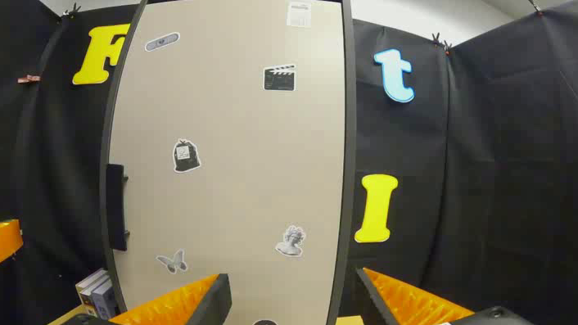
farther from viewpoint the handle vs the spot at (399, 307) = The handle
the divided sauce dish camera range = Not in the image
